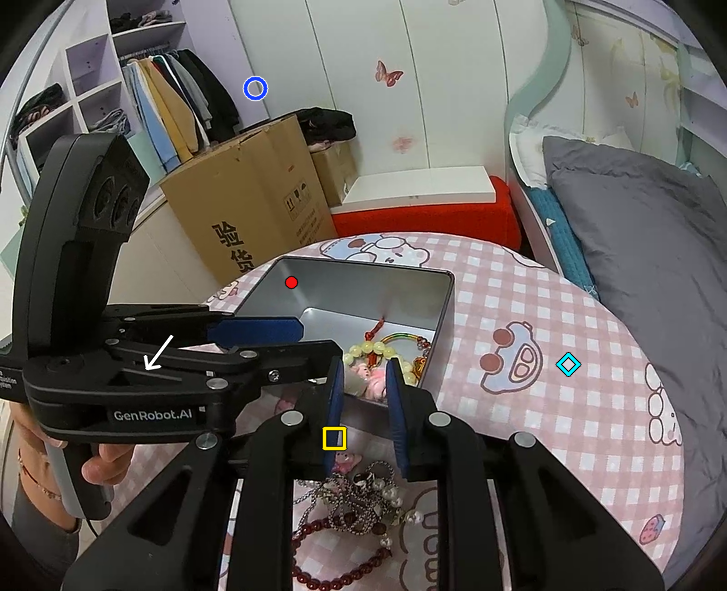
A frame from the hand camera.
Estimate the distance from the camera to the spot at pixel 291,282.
Roughly 9.4 inches.
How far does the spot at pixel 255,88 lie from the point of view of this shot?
I'd say 39.4 inches.
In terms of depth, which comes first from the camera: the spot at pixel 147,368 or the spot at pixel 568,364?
That's the spot at pixel 147,368.
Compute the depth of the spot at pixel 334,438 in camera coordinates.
3.0 inches or so.
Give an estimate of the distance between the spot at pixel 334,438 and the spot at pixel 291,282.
It's about 7.1 inches.
